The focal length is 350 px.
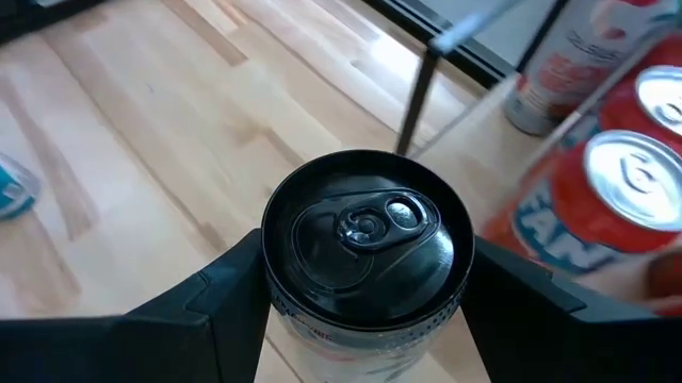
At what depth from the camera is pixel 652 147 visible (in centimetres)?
17.3

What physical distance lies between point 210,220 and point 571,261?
10.97 inches

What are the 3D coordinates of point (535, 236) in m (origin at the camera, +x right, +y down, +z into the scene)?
(0.113, 0.028, 0.199)

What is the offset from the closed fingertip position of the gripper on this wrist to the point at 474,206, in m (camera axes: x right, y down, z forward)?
(0.102, -0.003, 0.180)

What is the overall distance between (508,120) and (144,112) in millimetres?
375

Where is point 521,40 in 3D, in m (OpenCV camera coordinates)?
(0.202, -0.164, 0.381)

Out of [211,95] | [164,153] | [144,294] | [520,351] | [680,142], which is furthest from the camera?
[211,95]

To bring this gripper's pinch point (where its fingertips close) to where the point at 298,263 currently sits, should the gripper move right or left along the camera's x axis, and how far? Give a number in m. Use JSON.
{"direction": "left", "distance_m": 0.020}

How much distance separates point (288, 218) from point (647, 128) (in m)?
0.207

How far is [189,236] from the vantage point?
0.310 meters

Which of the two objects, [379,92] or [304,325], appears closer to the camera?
[304,325]

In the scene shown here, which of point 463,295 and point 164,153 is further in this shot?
point 164,153

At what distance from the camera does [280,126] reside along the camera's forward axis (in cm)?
37.1

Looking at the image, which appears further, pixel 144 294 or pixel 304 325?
pixel 144 294

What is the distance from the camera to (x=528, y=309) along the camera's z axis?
2.72 inches

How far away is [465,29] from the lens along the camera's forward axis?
0.188 m

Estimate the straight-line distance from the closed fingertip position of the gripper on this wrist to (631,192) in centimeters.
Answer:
13.8

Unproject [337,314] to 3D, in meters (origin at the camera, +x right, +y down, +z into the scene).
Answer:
(0.000, 0.028, 0.077)

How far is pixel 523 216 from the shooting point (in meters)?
0.205

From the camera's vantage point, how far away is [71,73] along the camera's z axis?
390 millimetres

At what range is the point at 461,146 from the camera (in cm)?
31.6

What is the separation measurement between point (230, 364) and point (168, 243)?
0.889 feet

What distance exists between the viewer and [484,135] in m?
0.323

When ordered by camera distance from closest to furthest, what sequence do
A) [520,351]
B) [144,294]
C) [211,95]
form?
1. [520,351]
2. [144,294]
3. [211,95]

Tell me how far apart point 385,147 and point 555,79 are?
0.527ft

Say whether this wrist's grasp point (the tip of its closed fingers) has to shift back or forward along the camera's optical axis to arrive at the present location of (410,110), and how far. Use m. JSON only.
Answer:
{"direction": "forward", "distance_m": 0.110}

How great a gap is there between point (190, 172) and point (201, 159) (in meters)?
0.019
